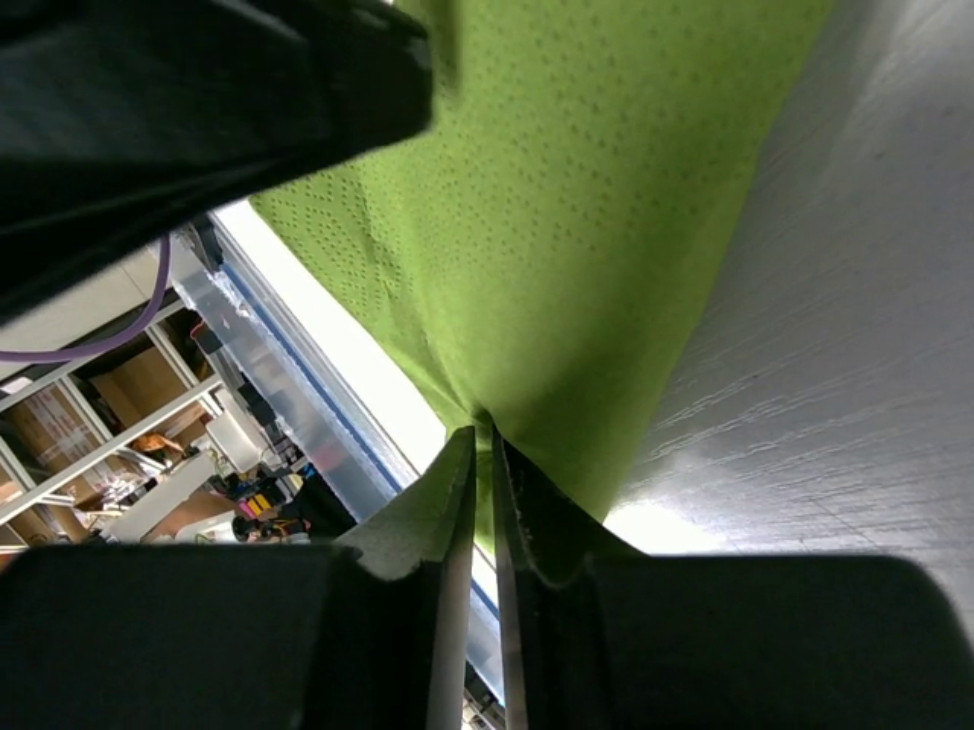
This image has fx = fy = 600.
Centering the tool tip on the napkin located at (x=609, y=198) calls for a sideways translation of 1.7cm right.
